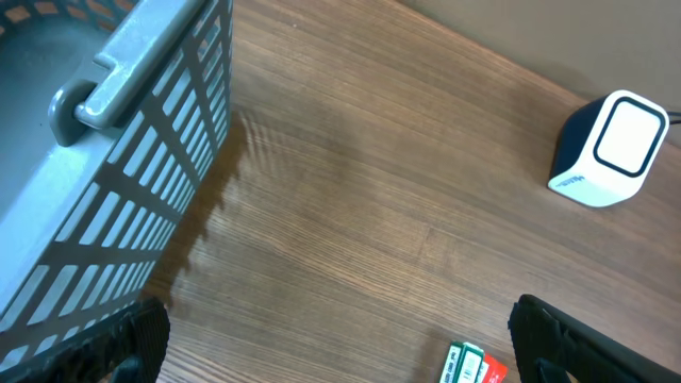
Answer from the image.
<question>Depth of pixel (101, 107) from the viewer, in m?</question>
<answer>0.112 m</answer>
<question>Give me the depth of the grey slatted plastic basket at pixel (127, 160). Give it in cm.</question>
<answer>15.8 cm</answer>
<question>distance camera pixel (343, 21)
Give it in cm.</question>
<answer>46.1 cm</answer>
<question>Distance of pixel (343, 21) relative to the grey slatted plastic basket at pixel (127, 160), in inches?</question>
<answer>15.1 in</answer>
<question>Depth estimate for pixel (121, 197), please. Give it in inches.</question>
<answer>6.8 in</answer>
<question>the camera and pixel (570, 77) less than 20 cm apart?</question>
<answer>No</answer>
